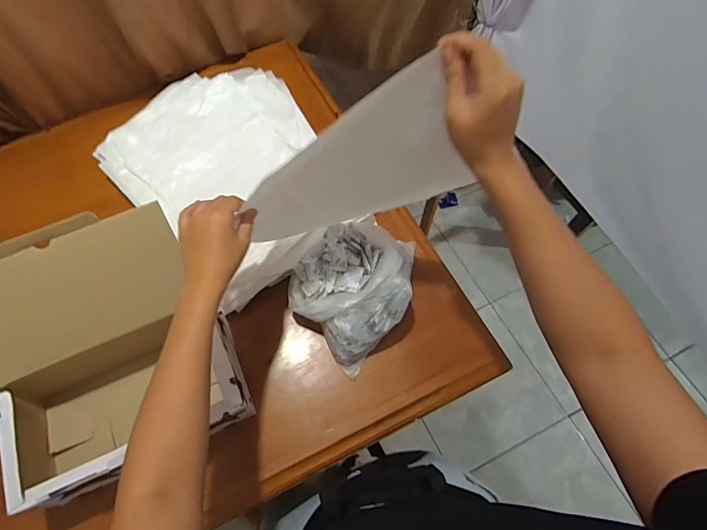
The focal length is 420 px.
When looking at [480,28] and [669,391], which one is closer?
[669,391]

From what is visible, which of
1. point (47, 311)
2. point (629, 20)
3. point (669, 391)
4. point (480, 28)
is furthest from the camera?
point (480, 28)

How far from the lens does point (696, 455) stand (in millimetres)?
280

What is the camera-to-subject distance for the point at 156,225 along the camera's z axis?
0.50 m

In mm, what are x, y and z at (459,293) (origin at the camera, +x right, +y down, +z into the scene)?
(159, 45, 668)

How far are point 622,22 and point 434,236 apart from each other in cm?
96.2

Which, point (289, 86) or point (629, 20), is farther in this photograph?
point (289, 86)

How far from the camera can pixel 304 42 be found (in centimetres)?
94.6

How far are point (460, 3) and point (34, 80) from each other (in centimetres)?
81.1

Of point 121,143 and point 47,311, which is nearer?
point 47,311

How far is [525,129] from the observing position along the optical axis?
0.85m

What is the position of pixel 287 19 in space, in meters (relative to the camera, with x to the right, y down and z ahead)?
(-0.142, -0.515, 0.866)

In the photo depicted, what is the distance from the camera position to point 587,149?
75.9 centimetres

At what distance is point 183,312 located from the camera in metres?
0.39

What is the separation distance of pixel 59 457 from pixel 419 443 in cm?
95.0

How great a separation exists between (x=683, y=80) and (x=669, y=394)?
1.645 ft

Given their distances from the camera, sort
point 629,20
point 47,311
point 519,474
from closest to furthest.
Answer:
point 47,311
point 629,20
point 519,474

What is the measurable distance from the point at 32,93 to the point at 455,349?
33.54 inches

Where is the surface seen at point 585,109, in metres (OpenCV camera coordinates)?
(0.380, -0.258, 0.735)

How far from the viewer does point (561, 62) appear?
73.2 cm

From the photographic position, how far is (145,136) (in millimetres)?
706

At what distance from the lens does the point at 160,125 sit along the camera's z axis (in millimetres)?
715

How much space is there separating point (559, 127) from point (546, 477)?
0.93m
